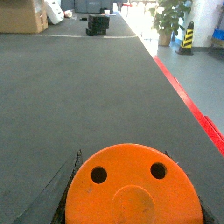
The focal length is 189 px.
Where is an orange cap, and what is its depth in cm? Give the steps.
Pixel: (132, 187)
Endpoints: (70, 183), (191, 183)
Span in pixels = 191 - 70 = 121 px
True span ≈ 4.3 cm
Depth = focal length × true span / span in pixels = 189 × 4.3 / 121 = 6.7 cm
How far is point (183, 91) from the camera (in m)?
0.628
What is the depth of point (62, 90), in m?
0.616
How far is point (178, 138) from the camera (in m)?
0.424
